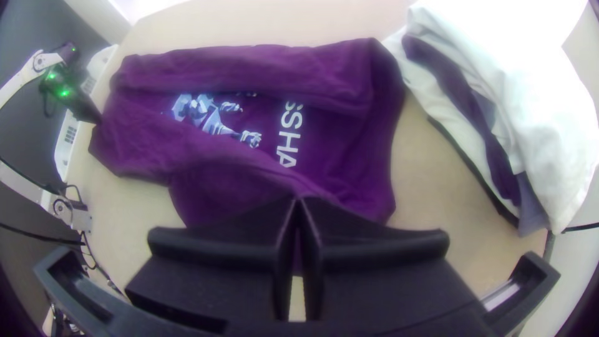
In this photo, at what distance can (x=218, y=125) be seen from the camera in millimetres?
292

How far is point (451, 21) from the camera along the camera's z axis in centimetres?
14.0

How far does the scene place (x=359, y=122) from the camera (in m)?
0.239

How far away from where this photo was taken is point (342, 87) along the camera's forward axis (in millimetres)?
216

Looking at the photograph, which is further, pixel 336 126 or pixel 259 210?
pixel 336 126

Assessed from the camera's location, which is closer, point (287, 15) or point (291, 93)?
point (291, 93)

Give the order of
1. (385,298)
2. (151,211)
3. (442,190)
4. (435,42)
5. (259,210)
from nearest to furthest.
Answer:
(385,298) → (259,210) → (435,42) → (442,190) → (151,211)

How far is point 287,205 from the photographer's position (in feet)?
0.266

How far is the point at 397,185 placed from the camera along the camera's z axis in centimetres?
22.5

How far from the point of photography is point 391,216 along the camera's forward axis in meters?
0.216

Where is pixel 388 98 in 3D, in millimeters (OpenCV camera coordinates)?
(106, -54, 238)

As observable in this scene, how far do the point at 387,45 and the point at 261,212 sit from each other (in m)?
0.257

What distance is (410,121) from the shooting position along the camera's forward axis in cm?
24.4

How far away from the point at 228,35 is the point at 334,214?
40.5cm

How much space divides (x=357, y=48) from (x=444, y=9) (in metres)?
0.109

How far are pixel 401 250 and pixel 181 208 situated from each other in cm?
28.0

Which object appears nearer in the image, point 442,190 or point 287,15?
point 442,190

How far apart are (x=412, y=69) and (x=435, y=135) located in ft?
0.287

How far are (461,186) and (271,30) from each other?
380 mm

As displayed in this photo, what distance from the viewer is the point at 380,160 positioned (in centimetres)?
23.3

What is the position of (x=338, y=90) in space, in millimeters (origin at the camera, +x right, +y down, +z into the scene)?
(40, -55, 218)

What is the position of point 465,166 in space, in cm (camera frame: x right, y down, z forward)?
(20.9, 3.0, 21.0)

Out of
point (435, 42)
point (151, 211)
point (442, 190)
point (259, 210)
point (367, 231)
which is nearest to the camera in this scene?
point (367, 231)
